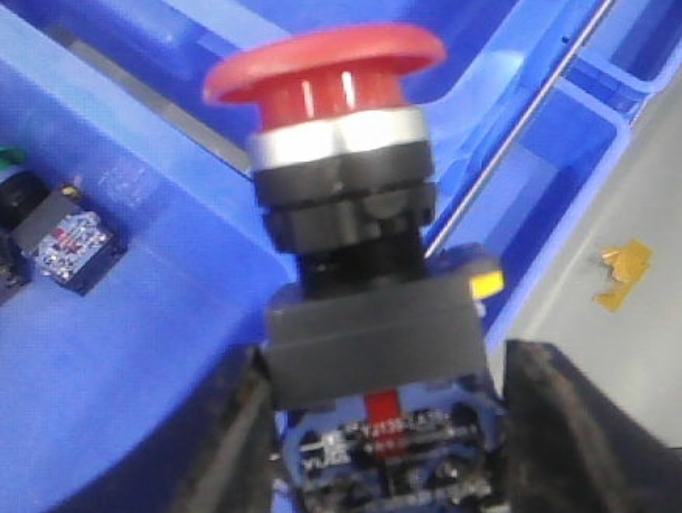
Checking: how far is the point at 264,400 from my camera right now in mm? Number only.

115

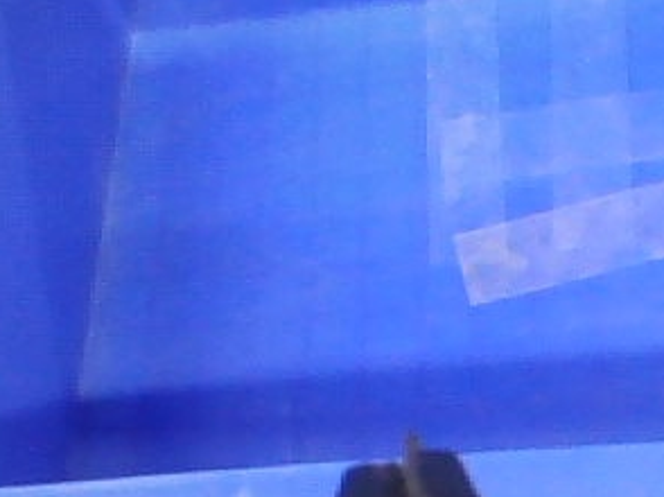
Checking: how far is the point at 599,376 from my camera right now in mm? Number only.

389

